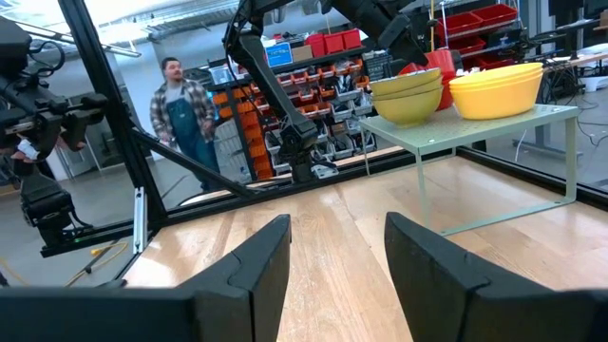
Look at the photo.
**Question:** Tell me the distance from the viewpoint to the spot at column 30, row 15. I need it in m.
**Answer:** 3.34 m.

**Question:** Camera distance of the spot at column 295, row 55 in m?
**Answer:** 2.16 m.

**Question:** Quick one: depth of the spot at column 108, row 15 in m?
**Answer:** 3.87 m.

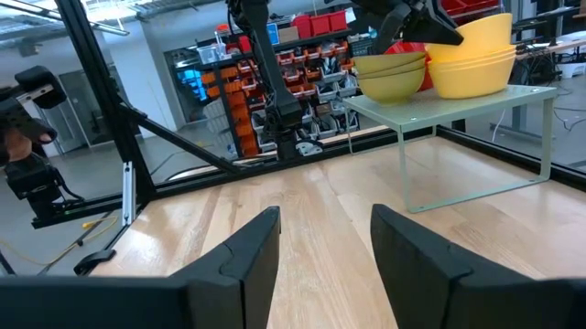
**Question:** Tell me the distance from the viewpoint to the spot at column 446, row 122. I need it in m.
**Answer:** 0.39 m.

**Question:** Camera distance of the spot at column 92, row 258 in m?
**Answer:** 0.50 m.

**Question:** Quick one: depth of the spot at column 258, row 110 in m?
**Answer:** 2.48 m.

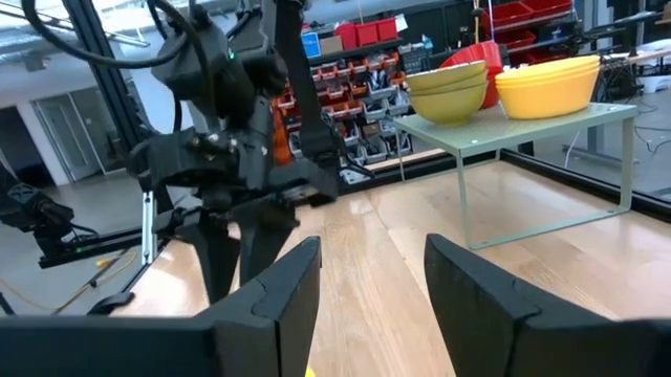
**Question:** Tell me the distance from the viewpoint to the spot at column 337, row 70. I need it in m.
**Answer:** 2.19 m.

**Question:** Camera distance of the spot at column 86, row 261 in m?
**Answer:** 0.72 m.

**Question:** Quick one: depth of the spot at column 69, row 138 in m?
**Answer:** 4.34 m.

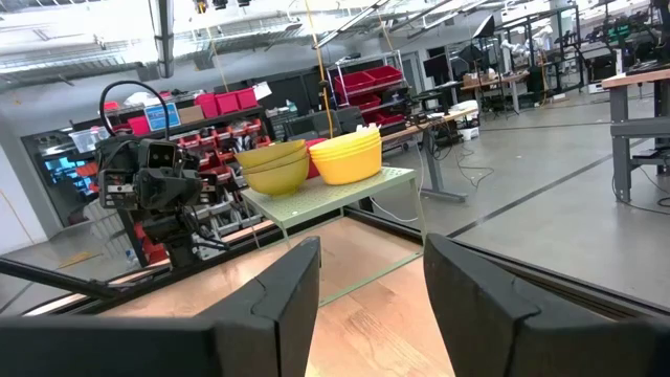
**Question:** Tell me the distance from the viewpoint to the spot at column 534, row 51. I need it in m.
**Answer:** 5.25 m.

**Question:** Camera distance of the spot at column 155, row 223 in m?
**Answer:** 0.65 m.

**Question:** Quick one: depth of the spot at column 523, row 194 in m?
**Answer:** 2.81 m.

